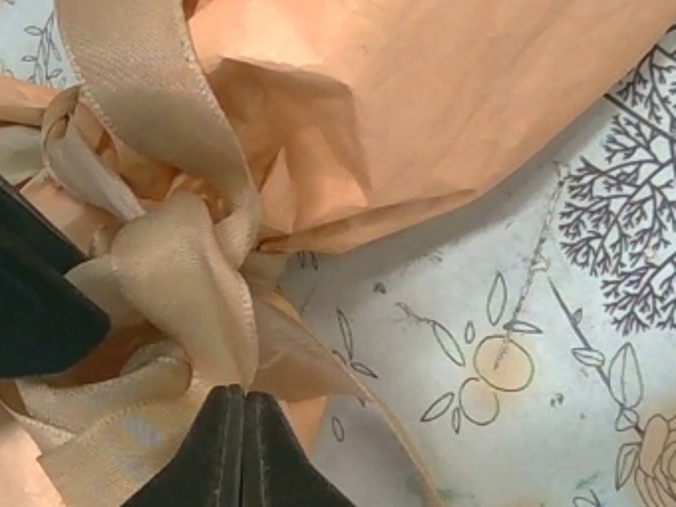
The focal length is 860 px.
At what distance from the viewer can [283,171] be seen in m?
0.147

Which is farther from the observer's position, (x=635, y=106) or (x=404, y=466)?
(x=404, y=466)

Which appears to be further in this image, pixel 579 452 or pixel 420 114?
pixel 579 452

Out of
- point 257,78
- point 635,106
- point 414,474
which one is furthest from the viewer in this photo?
point 414,474

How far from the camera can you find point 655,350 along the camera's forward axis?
0.523 ft

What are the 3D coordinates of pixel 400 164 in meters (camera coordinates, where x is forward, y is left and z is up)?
(0.136, -0.009, 0.014)

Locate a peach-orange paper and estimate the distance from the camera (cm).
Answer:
(450, 30), 12.4 cm

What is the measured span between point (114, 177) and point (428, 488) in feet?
0.303

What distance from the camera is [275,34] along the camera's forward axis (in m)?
0.124

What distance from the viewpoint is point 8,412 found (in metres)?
0.159

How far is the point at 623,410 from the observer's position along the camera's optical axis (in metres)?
0.163

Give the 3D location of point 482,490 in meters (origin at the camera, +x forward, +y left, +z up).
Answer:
(0.180, -0.030, -0.050)

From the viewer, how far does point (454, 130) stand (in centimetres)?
13.6

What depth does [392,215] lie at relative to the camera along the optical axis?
152mm

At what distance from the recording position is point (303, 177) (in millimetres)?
146

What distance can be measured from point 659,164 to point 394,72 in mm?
59

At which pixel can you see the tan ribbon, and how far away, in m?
(181,259), 0.134 m

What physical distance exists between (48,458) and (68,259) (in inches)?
1.56

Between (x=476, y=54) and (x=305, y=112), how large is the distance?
0.027 m
